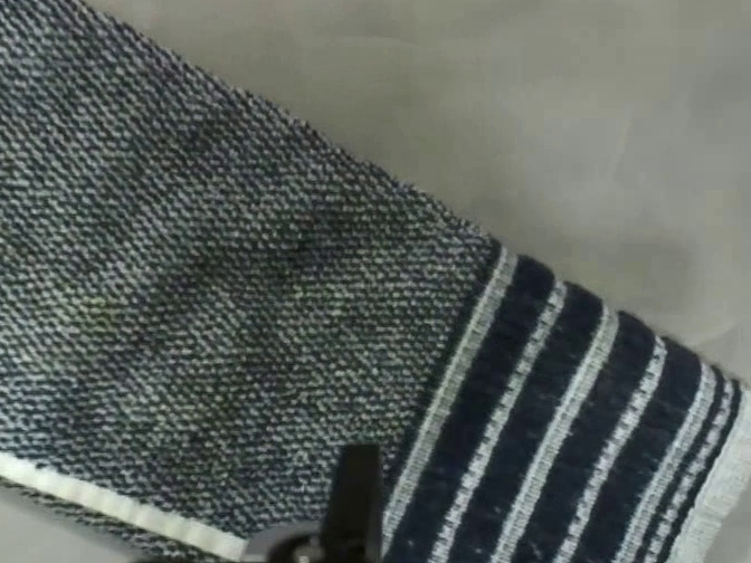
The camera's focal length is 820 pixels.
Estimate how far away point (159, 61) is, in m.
0.25
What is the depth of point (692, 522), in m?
0.28
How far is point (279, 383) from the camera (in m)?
0.26
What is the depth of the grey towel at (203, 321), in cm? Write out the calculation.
Actual size ≈ 14.0 cm
Endpoints: (113, 531), (291, 118)
Size in pixels = √((291 - 113)² + (531 - 118)²) = 450 px
Distance = focal length · actual size / size in pixels = 820 · 14.0 / 450 = 25.5 cm
